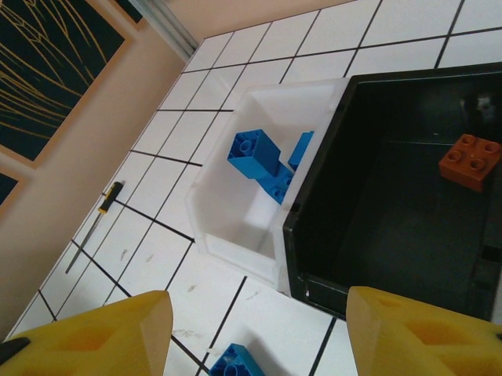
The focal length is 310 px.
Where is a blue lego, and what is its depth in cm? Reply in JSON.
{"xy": [236, 362], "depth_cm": 25.4}
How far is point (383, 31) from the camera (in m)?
0.375
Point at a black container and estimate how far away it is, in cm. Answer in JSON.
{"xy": [375, 219], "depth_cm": 26.2}
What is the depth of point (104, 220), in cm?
53.7
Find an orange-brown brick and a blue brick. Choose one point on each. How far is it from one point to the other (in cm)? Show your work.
Orange-brown brick: at (473, 157), depth ≈ 22.2 cm
Blue brick: at (253, 154), depth ≈ 28.2 cm
Gap across the image ≈ 15.9 cm
Depth gap = 28.2 - 22.2 = 6.0 cm
Total distance = √(gap across the image² + depth gap²) = √(15.9² + 6.0²) = 17.0 cm
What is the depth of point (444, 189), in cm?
24.3
